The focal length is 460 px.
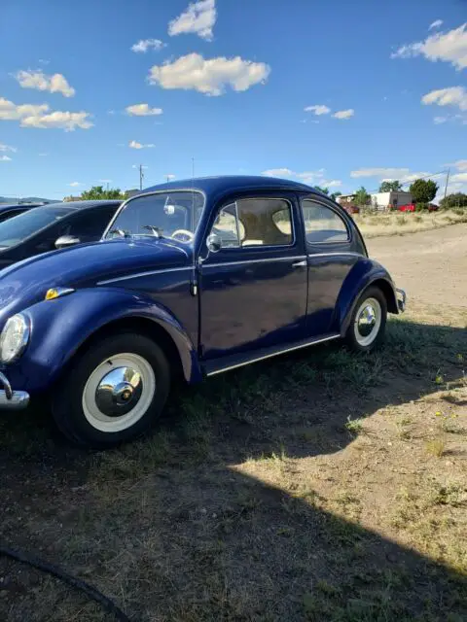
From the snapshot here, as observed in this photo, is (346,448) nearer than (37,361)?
No

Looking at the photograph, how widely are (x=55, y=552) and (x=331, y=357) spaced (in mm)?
3126

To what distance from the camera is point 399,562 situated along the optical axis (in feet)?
7.03

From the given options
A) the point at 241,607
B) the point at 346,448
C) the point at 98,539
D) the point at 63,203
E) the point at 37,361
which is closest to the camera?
the point at 241,607

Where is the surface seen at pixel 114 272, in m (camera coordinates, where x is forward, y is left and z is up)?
(3.07, 0.79, 0.25)

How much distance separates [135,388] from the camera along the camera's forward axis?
306 cm

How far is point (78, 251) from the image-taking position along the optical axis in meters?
3.38

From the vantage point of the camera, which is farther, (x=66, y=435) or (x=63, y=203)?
(x=63, y=203)

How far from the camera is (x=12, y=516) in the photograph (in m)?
2.40

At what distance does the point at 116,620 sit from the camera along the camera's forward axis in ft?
5.89

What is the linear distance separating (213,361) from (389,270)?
31.5ft

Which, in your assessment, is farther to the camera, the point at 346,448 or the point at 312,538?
the point at 346,448

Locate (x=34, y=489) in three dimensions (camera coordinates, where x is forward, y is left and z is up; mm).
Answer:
(2619, 1124, -1009)

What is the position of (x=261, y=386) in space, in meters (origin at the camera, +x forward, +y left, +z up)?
(4.05, -0.24, -0.66)

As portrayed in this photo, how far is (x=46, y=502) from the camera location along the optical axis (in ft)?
8.23

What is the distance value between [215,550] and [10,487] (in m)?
1.27

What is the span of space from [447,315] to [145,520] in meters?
6.13

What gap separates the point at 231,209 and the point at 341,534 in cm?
246

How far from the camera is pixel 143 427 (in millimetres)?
3127

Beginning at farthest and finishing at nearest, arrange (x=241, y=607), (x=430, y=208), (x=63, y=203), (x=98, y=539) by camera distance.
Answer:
1. (x=430, y=208)
2. (x=63, y=203)
3. (x=98, y=539)
4. (x=241, y=607)

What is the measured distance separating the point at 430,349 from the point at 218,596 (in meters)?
4.19

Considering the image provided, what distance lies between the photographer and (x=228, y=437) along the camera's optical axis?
10.7ft

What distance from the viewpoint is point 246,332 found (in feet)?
12.3
